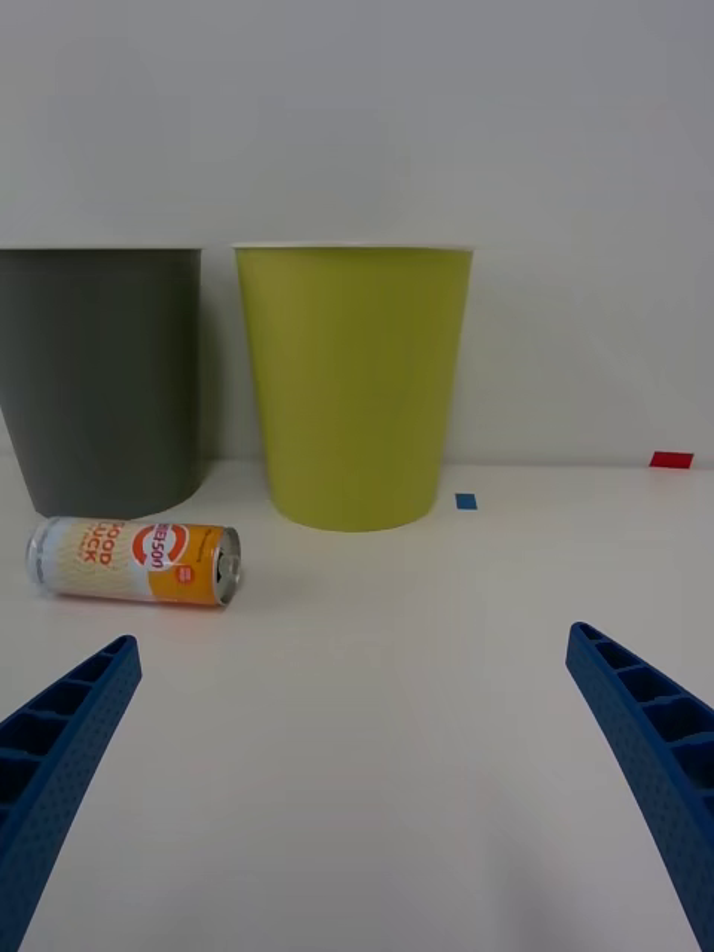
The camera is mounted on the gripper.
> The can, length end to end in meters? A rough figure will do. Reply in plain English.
I'd say 0.14 m.
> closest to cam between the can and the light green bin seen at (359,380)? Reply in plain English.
The can, it seems.
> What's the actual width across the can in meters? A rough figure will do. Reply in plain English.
The can: about 0.05 m.
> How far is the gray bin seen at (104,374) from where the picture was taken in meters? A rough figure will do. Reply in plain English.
It's about 0.46 m away.
